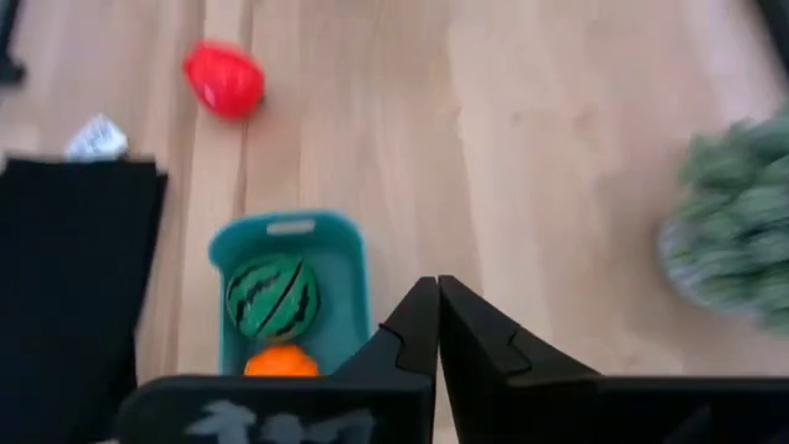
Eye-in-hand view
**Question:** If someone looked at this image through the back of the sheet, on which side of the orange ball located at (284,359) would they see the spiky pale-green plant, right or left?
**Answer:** left

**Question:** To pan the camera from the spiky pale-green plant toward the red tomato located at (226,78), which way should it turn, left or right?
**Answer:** left

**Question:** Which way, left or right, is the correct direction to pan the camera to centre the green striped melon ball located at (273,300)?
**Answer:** left

